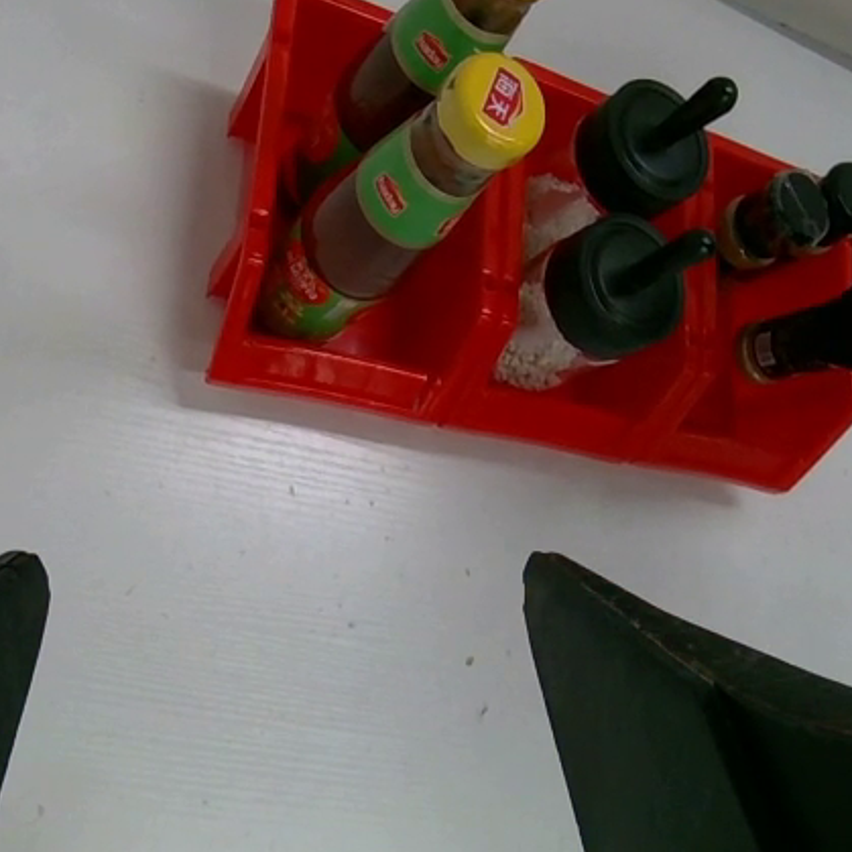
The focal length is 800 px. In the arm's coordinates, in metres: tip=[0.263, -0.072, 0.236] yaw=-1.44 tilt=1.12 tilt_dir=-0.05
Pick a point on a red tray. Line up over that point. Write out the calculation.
Red tray: at (678, 407)
Spot straight below the gripper: (126, 609)
Offset right in the image: about 0.271 m
Offset up in the image: about 0.105 m
Image right, in the arm's axes = (cos(yaw), sin(yaw)) = (cos(-1.44), sin(-1.44)) = (0.130, -0.991)
Image up, in the arm's axes = (-sin(yaw), cos(yaw)) = (0.991, 0.130)
Move = offset right * image right + offset up * image up = 0.271 * (0.130, -0.991) + 0.105 * (0.991, 0.130) = (0.139, -0.255) m
Target = tip + move = (0.263, -0.072) + (0.139, -0.255) = (0.402, -0.327) m
Length of the move = sqrt(0.139^2 + (-0.255)^2) = 0.290 m
Lined up before moving (within 0.02 m)? 0.290 >= 0.02, so no
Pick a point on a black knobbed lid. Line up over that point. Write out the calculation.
Black knobbed lid: at (641, 145)
Spot straight below the gripper: (126, 609)
Offset right in the image: about 0.211 m
Offset up in the image: about 0.210 m
Image right, in the arm's axes = (cos(yaw), sin(yaw)) = (cos(-1.44), sin(-1.44)) = (0.130, -0.991)
Image up, in the arm's axes = (-sin(yaw), cos(yaw)) = (0.991, 0.130)
Move = offset right * image right + offset up * image up = 0.211 * (0.130, -0.991) + 0.210 * (0.991, 0.130) = (0.236, -0.182) m
Target = tip + move = (0.263, -0.072) + (0.236, -0.182) = (0.499, -0.254) m
Length of the move = sqrt(0.236^2 + (-0.182)^2) = 0.298 m
Lined up before moving (within 0.02 m)? 0.298 >= 0.02, so no
